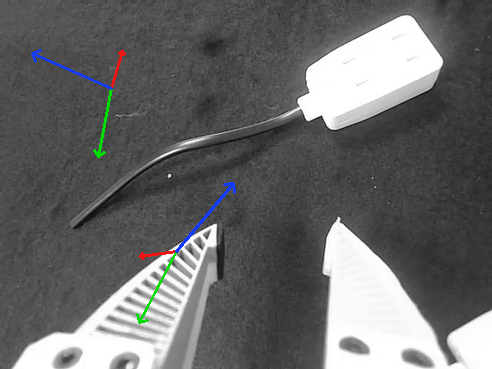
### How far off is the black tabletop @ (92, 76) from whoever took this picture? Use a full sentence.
From where the picture was taken, the black tabletop @ (92, 76) is about 20.9 centimetres away.

